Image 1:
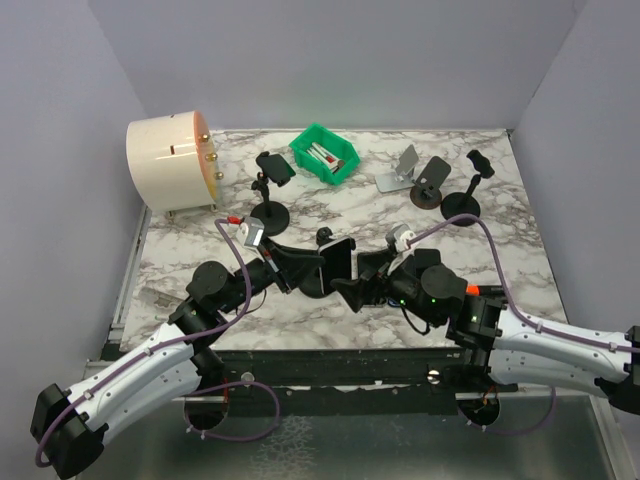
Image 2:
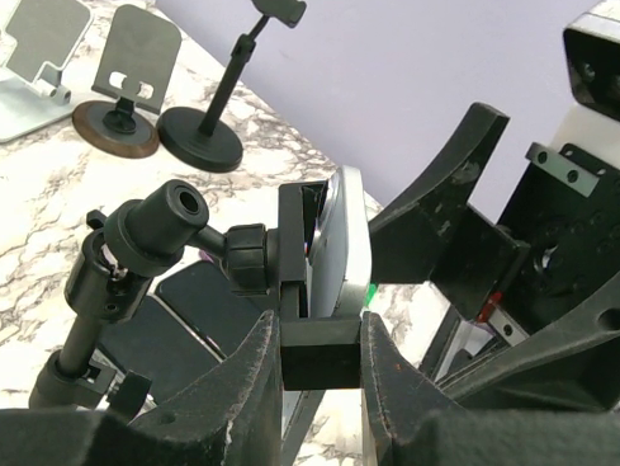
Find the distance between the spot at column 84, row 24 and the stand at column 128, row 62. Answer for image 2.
Approximately 5.3 centimetres
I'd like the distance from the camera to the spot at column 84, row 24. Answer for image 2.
Approximately 49.9 centimetres
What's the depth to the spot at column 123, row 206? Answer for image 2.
Approximately 17.2 centimetres
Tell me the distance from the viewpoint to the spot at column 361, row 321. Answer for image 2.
Approximately 13.2 centimetres
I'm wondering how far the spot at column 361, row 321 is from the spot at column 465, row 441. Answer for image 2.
Approximately 10.0 centimetres
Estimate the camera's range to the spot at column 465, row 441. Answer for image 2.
Approximately 3.2 centimetres
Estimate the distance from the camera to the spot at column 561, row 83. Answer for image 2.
Approximately 65.4 centimetres
